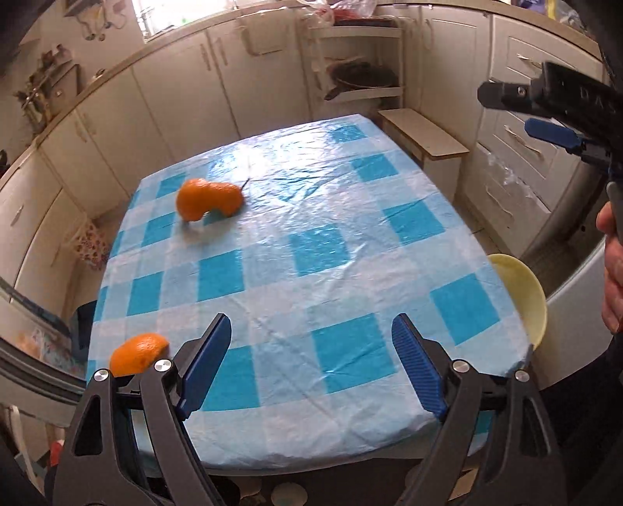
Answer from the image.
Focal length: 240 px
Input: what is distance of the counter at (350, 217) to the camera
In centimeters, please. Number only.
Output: 27.0
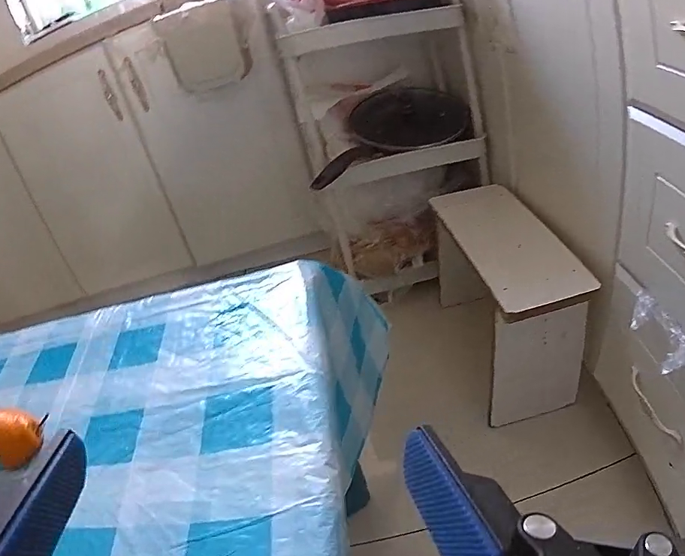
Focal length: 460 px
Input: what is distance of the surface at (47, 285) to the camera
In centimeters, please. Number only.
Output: 119.0
